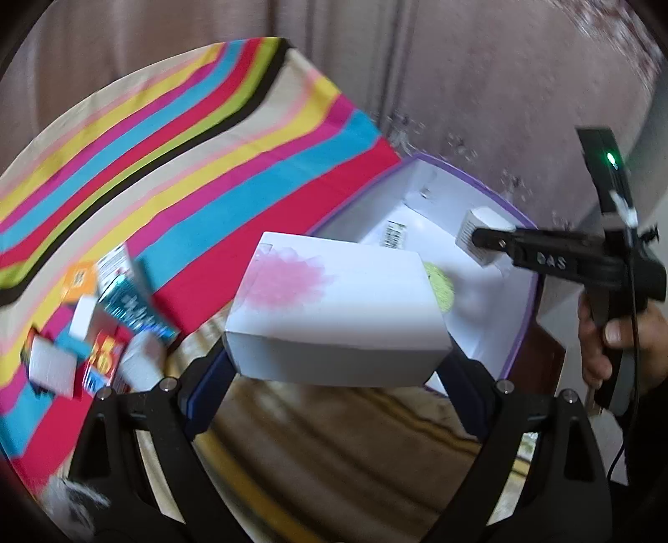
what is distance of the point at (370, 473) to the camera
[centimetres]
9.0cm
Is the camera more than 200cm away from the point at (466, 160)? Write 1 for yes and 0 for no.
0
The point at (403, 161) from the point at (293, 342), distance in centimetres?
33.5cm
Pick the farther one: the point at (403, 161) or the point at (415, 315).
the point at (403, 161)
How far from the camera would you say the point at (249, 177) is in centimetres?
31.6cm
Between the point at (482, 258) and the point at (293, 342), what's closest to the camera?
the point at (293, 342)
